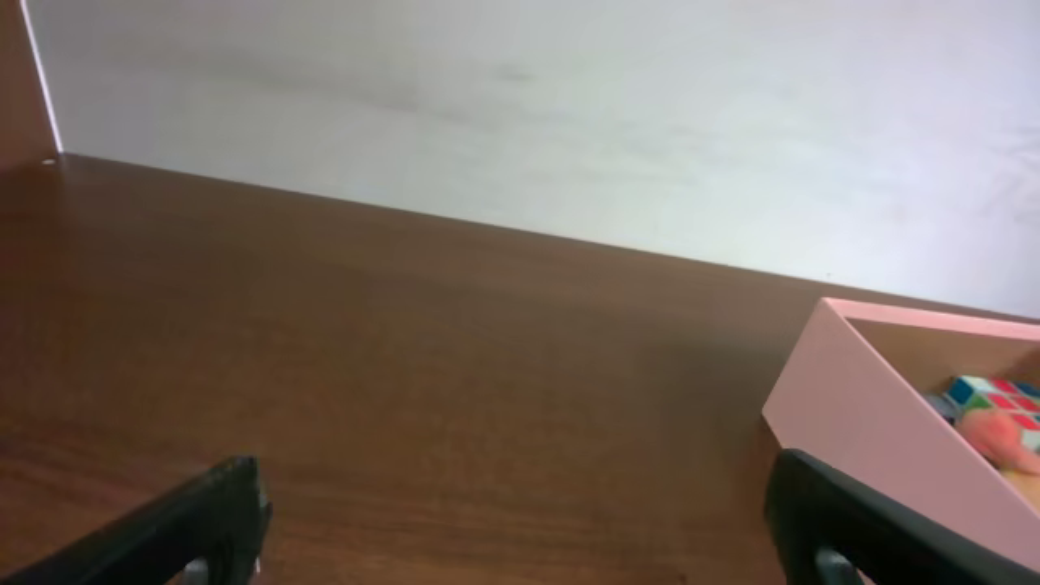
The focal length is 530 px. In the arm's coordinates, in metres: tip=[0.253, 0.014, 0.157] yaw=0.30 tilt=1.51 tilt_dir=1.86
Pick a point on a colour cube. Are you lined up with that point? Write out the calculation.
Colour cube: at (977, 392)
Spot straight below the gripper: below the image
Offset right in the image ≈ 0.337 m
Offset up in the image ≈ 0.213 m
Image right, in the arm's axes = (cos(yaw), sin(yaw)) = (cos(0.30), sin(0.30)) = (0.955, 0.296)
Image up, in the arm's axes = (-sin(yaw), cos(yaw)) = (-0.296, 0.955)
Move = offset right × image right + offset up × image up = 0.337 × (0.955, 0.296) + 0.213 × (-0.296, 0.955) = (0.259, 0.303) m
Goal = tip + move = (0.253, 0.014) + (0.259, 0.303) = (0.512, 0.317) m
Distance to move = √(0.259² + 0.303²) = 0.399 m
Lined up (within 0.02 m)? 0.399 ≥ 0.02, so no
